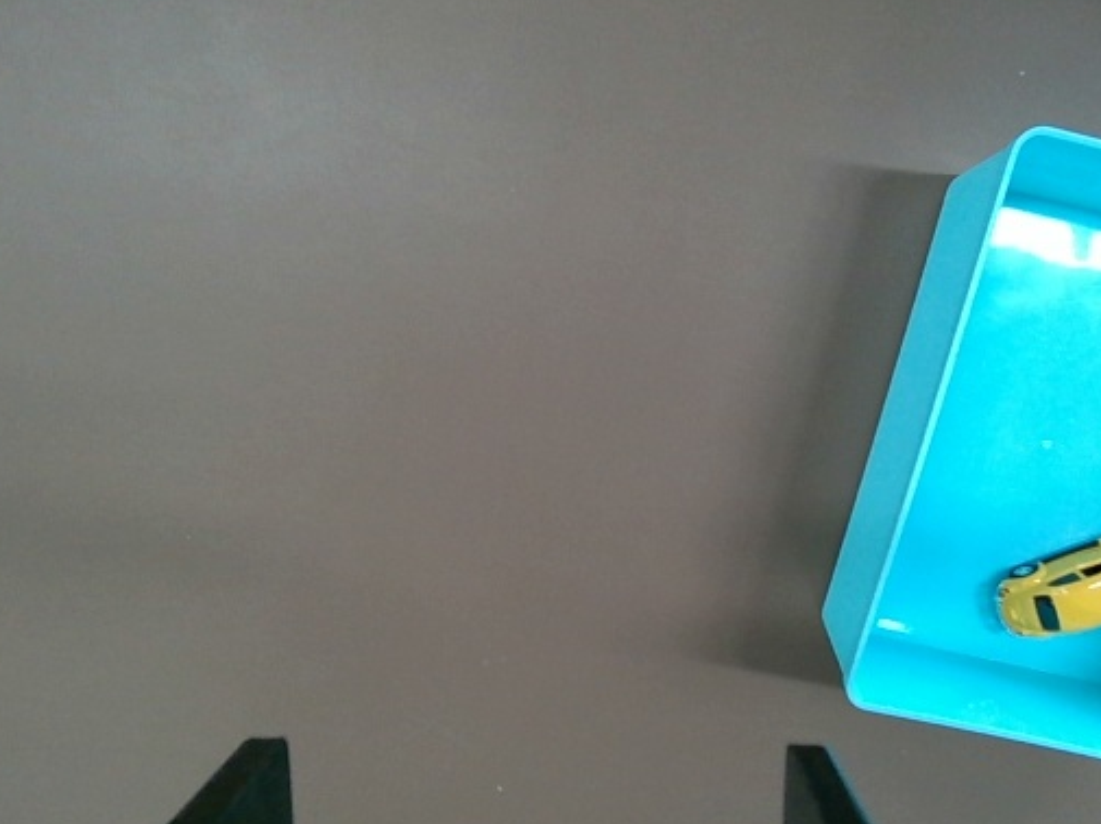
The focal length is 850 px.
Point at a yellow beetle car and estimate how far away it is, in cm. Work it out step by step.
Position in the image: (1086, 585)
Edge pixels: (1067, 549), (1095, 627)
Size in pixels = √((1095 − 1067)² + (627 − 549)²) = 83 px
Physical size ≈ 5.1 cm
Distance = focal length × physical size / size in pixels = 850 × 5.1 / 83 = 52.2 cm
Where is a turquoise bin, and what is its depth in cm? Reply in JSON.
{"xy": [1091, 382], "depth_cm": 53.8}
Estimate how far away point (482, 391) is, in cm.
54.3
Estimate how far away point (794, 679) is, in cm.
58.2
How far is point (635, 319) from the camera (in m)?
0.534
